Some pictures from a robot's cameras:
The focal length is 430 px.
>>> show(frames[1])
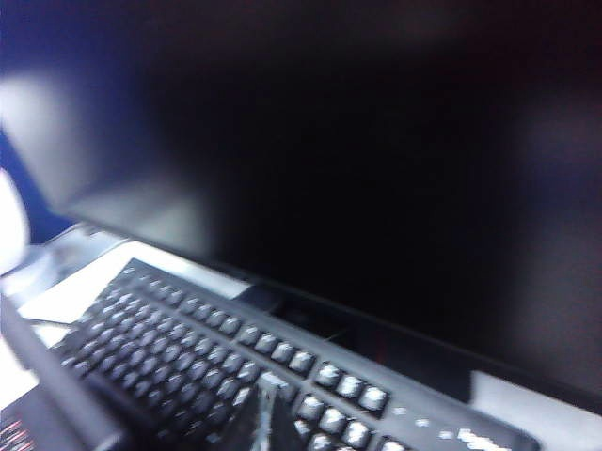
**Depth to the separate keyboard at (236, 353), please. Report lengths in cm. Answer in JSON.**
{"estimate_cm": 36.8}

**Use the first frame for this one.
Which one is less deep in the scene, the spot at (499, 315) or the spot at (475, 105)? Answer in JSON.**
{"estimate": "spot at (475, 105)"}

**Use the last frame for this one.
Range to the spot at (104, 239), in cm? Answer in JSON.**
{"estimate_cm": 80.2}

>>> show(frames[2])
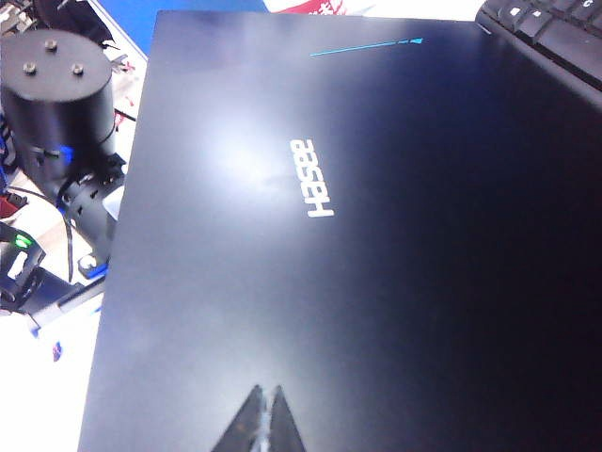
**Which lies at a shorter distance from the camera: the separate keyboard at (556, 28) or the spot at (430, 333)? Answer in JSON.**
{"estimate": "spot at (430, 333)"}

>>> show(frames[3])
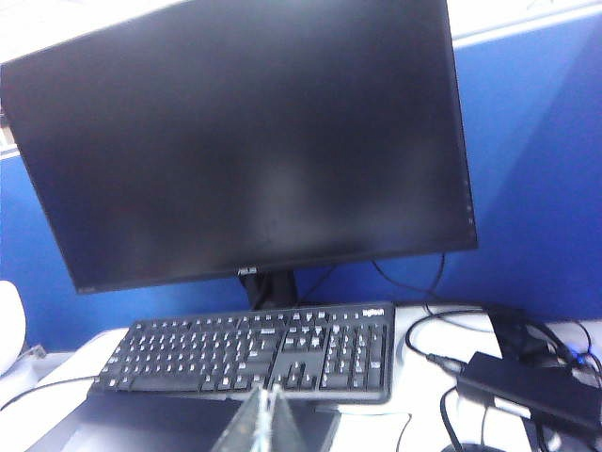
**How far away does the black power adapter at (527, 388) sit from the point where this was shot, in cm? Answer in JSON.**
{"estimate_cm": 43.4}

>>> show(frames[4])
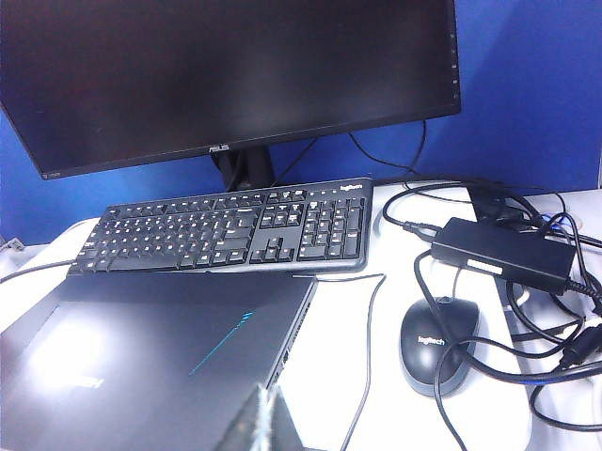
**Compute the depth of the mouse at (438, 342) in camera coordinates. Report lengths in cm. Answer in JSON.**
{"estimate_cm": 33.1}

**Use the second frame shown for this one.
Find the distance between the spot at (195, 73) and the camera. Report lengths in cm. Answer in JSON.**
{"estimate_cm": 22.9}

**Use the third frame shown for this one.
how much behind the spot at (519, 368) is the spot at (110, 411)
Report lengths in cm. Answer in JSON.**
{"estimate_cm": 7.9}

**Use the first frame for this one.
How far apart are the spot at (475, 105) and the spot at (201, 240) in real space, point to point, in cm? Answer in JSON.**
{"estimate_cm": 22.6}

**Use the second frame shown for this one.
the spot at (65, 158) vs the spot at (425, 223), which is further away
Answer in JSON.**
{"estimate": "spot at (65, 158)"}

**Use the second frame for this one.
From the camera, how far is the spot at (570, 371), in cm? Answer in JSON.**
{"estimate_cm": 14.2}

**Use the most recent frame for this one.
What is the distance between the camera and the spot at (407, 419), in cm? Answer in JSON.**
{"estimate_cm": 32.1}

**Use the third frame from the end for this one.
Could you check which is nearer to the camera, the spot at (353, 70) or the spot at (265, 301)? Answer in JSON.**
{"estimate": "spot at (265, 301)"}

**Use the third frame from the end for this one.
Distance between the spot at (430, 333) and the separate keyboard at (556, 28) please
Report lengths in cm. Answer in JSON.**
{"estimate_cm": 25.2}

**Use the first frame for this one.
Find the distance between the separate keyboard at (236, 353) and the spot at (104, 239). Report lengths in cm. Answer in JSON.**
{"estimate_cm": 54.3}

